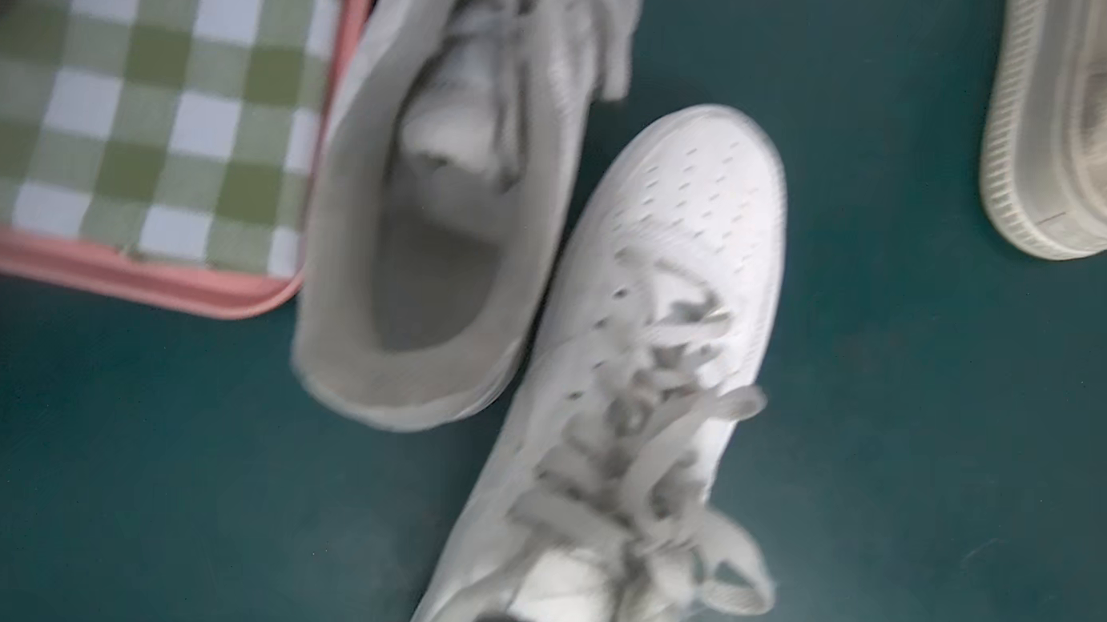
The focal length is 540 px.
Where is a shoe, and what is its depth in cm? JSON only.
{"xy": [497, 39], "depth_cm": 17.2}
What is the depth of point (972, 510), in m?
0.276
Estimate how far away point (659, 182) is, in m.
0.203
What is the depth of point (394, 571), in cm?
24.1
